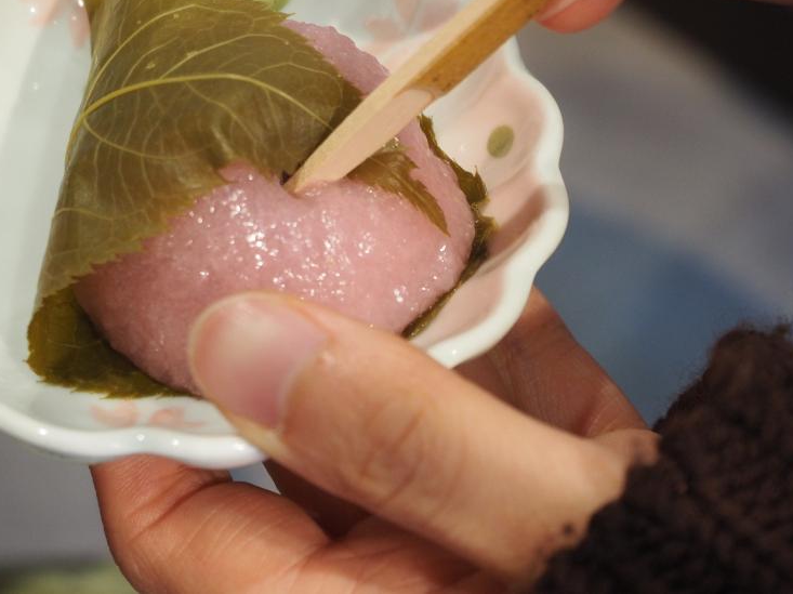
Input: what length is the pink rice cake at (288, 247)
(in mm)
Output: 56mm.
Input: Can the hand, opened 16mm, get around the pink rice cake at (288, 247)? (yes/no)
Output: No.
